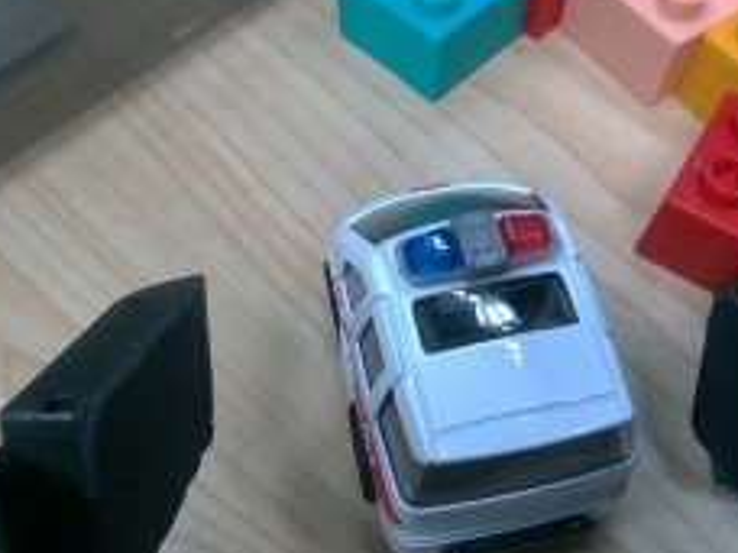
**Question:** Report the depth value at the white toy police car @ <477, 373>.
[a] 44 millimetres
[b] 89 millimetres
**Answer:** b

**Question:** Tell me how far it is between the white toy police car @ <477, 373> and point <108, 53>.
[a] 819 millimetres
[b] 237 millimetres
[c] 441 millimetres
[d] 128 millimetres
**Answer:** d

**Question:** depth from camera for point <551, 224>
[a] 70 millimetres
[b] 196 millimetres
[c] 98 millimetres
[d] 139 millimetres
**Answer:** c

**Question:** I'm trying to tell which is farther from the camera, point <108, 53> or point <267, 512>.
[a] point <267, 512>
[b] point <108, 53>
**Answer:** b

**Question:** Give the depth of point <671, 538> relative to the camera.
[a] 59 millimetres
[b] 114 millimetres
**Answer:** b

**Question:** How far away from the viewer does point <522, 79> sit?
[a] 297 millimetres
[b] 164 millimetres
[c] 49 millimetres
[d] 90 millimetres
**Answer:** b

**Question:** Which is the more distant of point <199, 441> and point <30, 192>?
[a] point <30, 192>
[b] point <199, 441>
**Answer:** a

